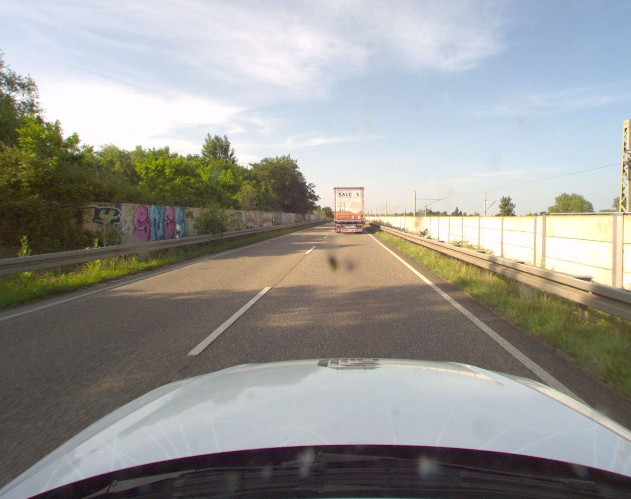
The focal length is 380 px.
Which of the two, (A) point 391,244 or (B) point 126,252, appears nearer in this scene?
(B) point 126,252

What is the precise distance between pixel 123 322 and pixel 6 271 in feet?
11.7

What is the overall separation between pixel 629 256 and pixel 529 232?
11.3m

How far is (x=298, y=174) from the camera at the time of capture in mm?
64016

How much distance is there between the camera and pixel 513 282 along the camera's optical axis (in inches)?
285

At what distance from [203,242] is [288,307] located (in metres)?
12.9

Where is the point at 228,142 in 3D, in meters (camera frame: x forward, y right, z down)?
(64.94, -14.82, -18.30)

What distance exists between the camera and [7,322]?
20.1 ft

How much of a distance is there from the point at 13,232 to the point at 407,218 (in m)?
56.4

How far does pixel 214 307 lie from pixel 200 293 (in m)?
1.47

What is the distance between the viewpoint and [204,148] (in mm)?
64629

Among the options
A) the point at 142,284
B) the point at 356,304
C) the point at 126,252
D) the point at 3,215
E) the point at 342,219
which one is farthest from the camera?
the point at 342,219

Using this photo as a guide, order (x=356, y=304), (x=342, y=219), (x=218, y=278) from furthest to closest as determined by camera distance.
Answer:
(x=342, y=219) → (x=218, y=278) → (x=356, y=304)

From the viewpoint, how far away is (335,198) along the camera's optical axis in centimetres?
3148

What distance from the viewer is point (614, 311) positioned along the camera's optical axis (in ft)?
12.9

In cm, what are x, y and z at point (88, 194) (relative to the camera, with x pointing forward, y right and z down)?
(1415, -815, -200)

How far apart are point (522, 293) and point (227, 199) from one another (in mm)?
24705

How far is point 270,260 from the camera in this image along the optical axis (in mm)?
13831

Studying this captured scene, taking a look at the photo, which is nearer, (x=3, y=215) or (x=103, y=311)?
(x=103, y=311)

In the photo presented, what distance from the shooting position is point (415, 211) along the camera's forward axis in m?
66.2

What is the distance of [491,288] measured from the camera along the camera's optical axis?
727 cm

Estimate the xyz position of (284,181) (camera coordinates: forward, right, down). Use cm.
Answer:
(5915, -471, -1069)

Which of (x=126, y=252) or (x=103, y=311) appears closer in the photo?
(x=103, y=311)
